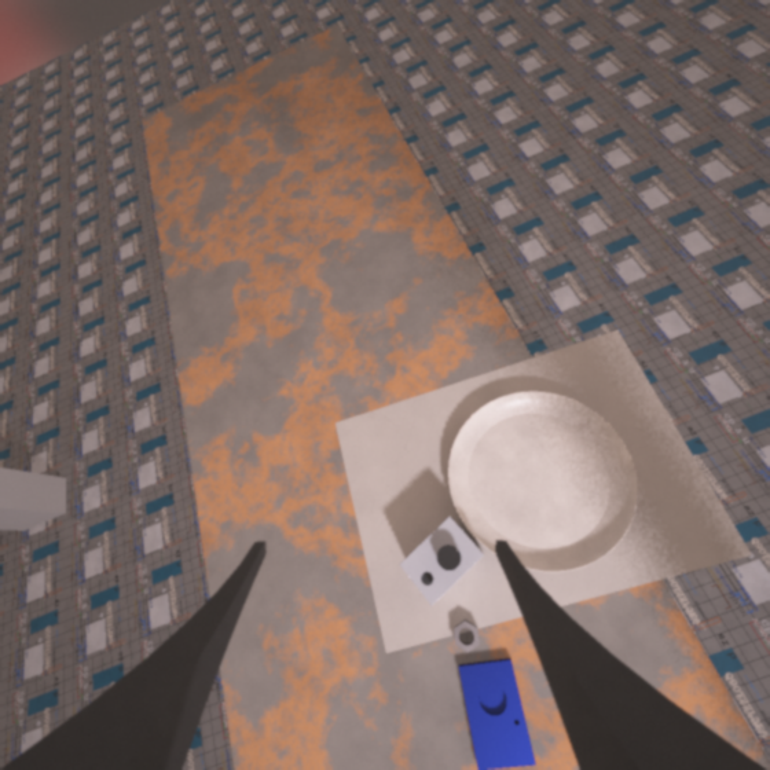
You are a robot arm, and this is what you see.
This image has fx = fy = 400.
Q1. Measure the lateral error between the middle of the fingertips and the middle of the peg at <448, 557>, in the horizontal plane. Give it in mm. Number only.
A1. 14

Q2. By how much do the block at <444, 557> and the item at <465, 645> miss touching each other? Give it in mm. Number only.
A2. 33

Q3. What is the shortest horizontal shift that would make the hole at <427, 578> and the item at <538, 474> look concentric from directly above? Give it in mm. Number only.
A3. 172

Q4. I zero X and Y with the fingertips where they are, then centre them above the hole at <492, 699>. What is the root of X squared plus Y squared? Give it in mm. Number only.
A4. 153

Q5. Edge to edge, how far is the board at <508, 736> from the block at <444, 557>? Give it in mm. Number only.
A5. 66

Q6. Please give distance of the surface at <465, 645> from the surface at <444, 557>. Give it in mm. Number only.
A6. 105

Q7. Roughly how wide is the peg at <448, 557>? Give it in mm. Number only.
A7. 25

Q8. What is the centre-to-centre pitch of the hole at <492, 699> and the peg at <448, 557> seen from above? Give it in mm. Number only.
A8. 140

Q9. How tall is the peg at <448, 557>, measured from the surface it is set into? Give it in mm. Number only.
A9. 14

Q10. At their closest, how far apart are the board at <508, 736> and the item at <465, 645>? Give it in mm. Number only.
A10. 12

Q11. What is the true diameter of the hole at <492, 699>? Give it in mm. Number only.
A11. 28

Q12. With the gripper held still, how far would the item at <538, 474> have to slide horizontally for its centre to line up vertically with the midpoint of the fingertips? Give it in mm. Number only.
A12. 136

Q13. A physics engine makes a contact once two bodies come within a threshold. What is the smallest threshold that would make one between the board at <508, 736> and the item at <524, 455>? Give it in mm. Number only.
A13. 93

